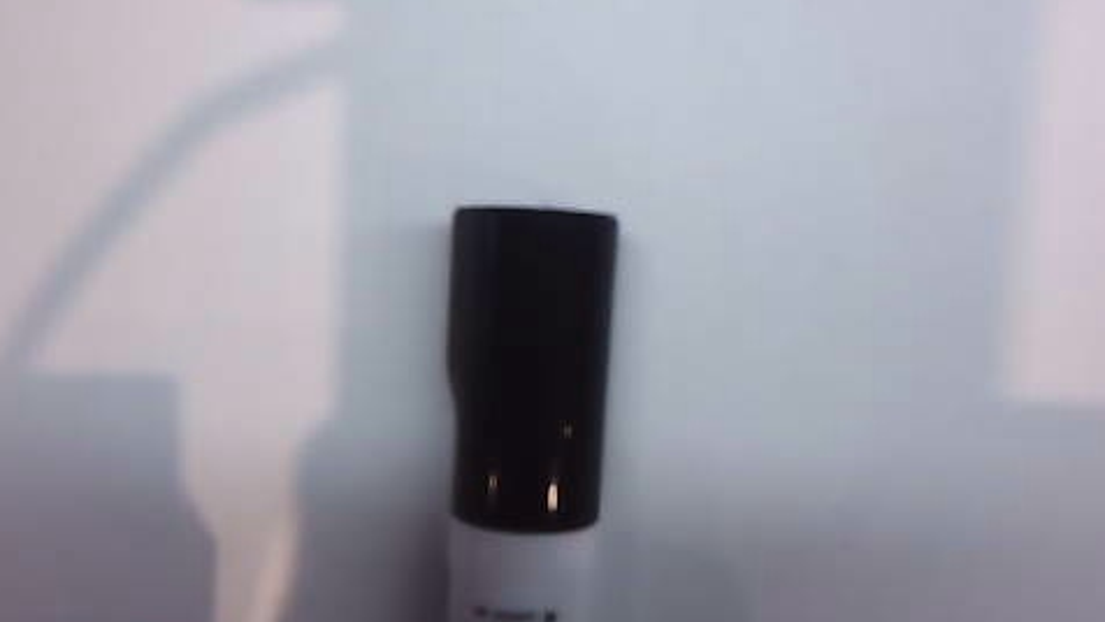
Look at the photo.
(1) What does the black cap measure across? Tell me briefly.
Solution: The black cap has a width of 0.016 m.
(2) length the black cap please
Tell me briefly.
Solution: The physical length of the black cap comes to roughly 0.031 m.
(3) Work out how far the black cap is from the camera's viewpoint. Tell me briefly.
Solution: Relative to the camera, the black cap sits at a depth of 0.101 m.
